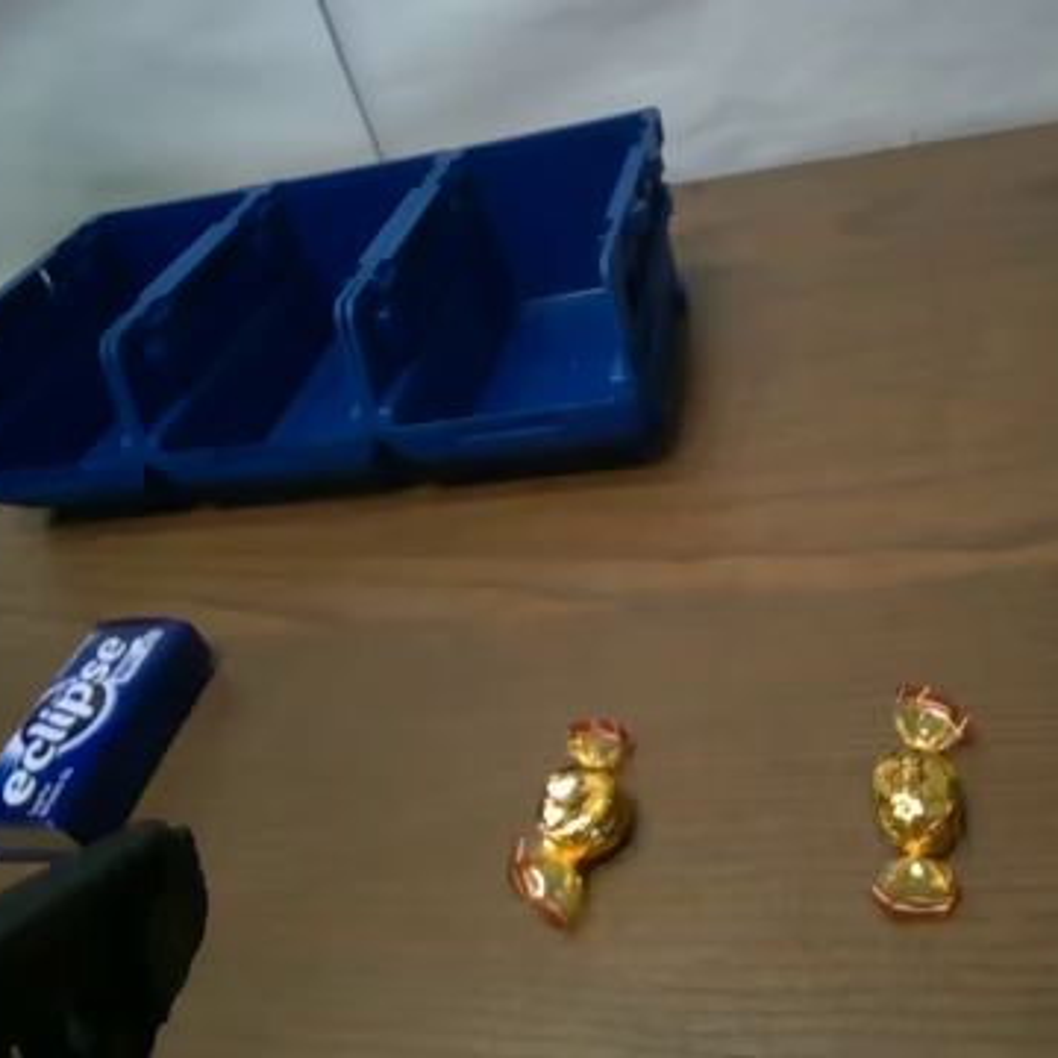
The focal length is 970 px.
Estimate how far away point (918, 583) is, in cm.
29.2
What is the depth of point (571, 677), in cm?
29.3
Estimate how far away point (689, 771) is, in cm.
26.0
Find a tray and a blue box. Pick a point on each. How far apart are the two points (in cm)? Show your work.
Tray: pixel (310, 310), depth ≈ 47.8 cm
Blue box: pixel (80, 733), depth ≈ 28.5 cm
Offset across the image ≈ 17.2 cm
Depth offset = 47.8 - 28.5 = 19.3 cm
Distance = sqrt(offset across the image^2 + depth offset^2) = sqrt(17.2^2 + 19.3^2) = 25.9 cm
